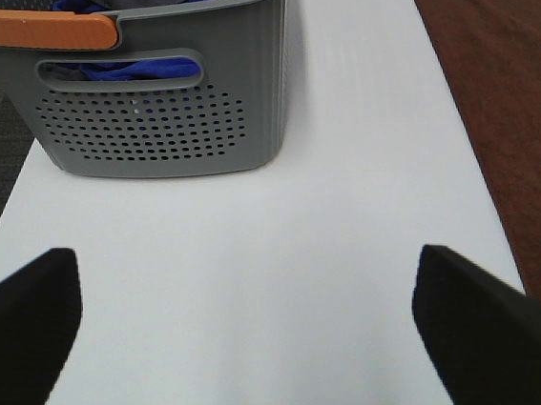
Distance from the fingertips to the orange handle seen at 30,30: 26.2 cm.
